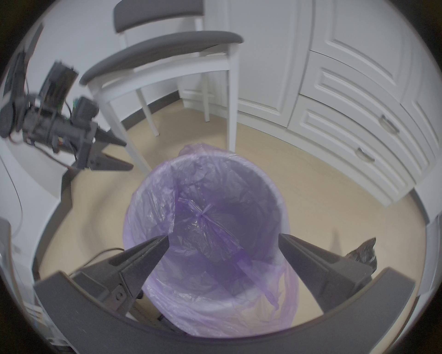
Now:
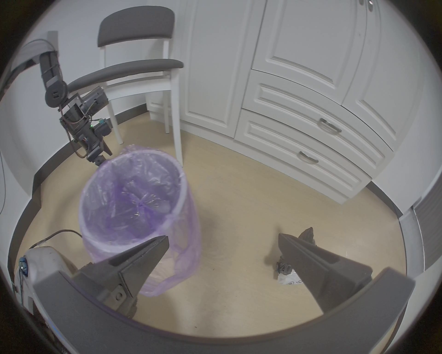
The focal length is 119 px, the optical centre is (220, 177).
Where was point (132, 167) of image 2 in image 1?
[196, 171]
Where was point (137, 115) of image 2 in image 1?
[169, 103]
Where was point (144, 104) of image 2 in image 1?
[176, 91]
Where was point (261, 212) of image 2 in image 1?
[320, 214]
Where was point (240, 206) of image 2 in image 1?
[300, 207]
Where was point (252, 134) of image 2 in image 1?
[308, 124]
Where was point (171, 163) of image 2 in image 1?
[256, 170]
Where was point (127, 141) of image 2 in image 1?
[164, 132]
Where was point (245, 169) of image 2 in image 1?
[300, 164]
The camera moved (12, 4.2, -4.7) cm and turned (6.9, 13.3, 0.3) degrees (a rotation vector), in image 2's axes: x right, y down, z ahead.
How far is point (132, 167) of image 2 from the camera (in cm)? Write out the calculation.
Match in image 1: (196, 171)
Lens distortion: too large to triangulate
Depth by eye: about 25.4 cm
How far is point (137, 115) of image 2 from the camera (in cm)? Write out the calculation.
Match in image 1: (169, 103)
Lens distortion: too large to triangulate
Depth by eye: about 92.9 cm
